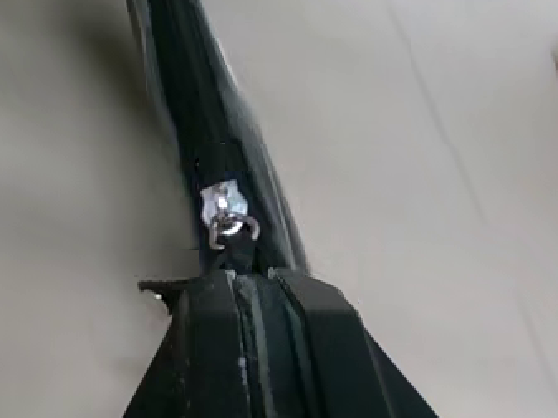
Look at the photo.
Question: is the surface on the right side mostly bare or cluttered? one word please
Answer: bare

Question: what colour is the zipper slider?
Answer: the zipper slider is silver.

Question: Can you estimate how far point (305, 362) is from the zipper slider at (226, 216)? [centimetres]
Answer: 5

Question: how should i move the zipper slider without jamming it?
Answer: hold the zipper tape taut and pull the slider gently along the line of the teeth.

Question: Point (239, 160) is how far from the camera? [centimetres]
Answer: 12

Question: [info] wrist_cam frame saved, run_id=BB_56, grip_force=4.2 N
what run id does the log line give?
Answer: the run id is BB_56.

